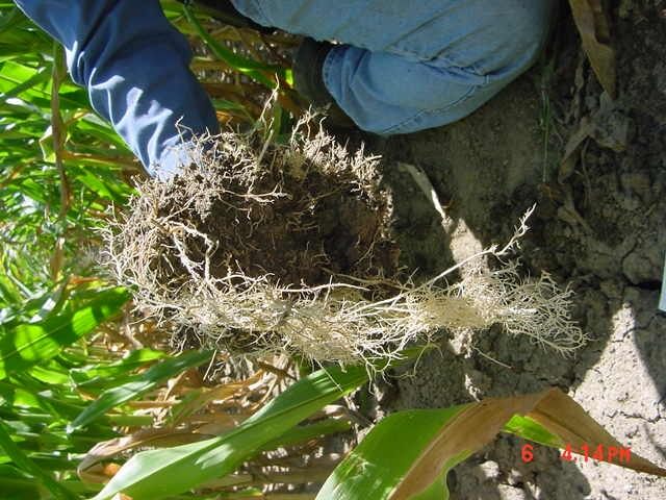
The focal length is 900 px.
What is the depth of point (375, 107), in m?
1.038
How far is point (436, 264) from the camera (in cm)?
110.4
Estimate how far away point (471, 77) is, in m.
0.942
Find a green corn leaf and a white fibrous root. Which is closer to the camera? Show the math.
Green corn leaf: pixel (139, 385), depth ≈ 108.3 cm
White fibrous root: pixel (299, 305), depth ≈ 83.9 cm
Comparison: 83.9 < 108.3
Closer to the camera: white fibrous root
